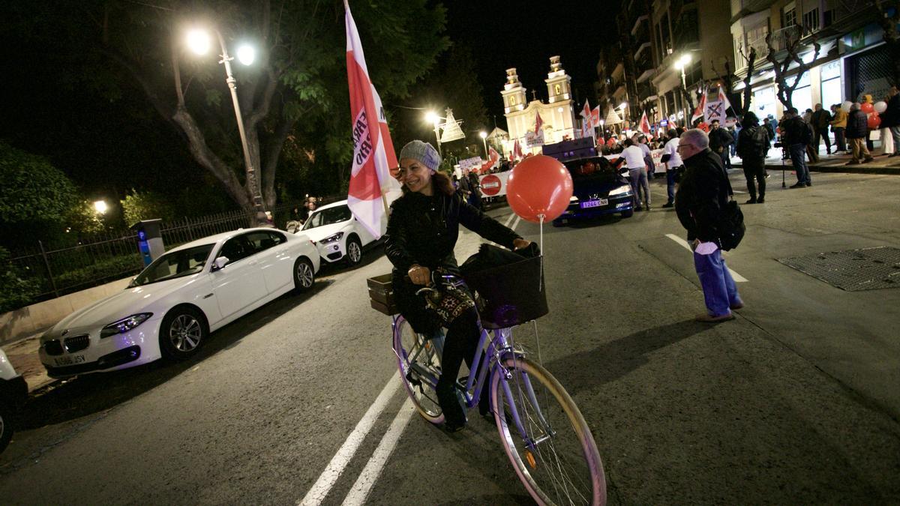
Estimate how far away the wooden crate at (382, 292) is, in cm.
356.4
